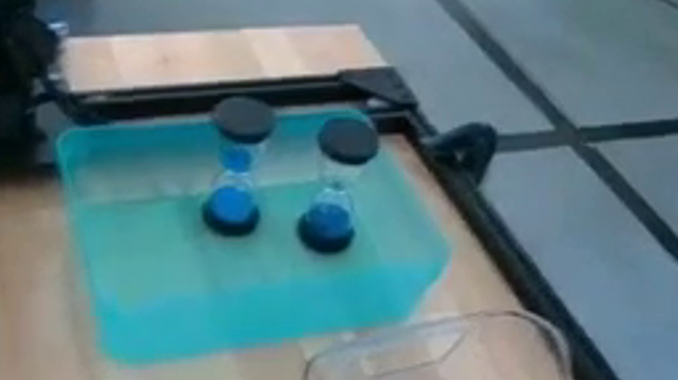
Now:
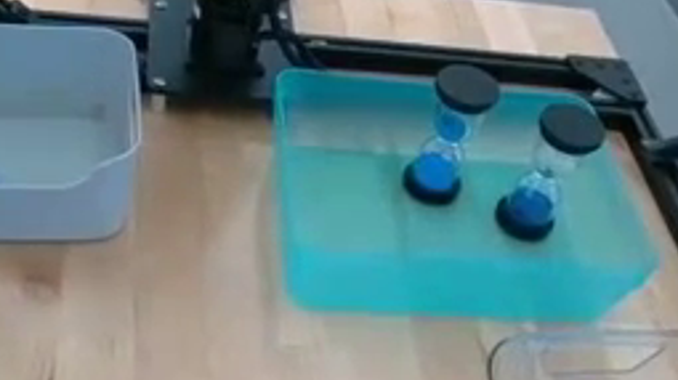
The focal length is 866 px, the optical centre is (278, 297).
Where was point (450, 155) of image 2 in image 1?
[243, 185]
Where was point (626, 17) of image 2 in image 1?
[403, 23]
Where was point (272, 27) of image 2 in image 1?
[46, 90]
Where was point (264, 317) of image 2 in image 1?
out of view
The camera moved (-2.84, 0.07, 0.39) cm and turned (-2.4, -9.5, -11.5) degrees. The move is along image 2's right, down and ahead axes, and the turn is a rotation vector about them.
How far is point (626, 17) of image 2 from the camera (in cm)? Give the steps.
Match in image 1: (403, 23)
Lens distortion: small
With the camera's turn undone = (403, 23) rotated by (2.4, 9.5, 11.5) degrees = (617, 17)
Shift in x = 617 − 626 = -9 px, too small to triangulate
Estimated depth ≈ 255.9 cm
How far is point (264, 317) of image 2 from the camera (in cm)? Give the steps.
Match in image 1: out of view, so can't triangulate
Estimated depth ≈ 58.1 cm
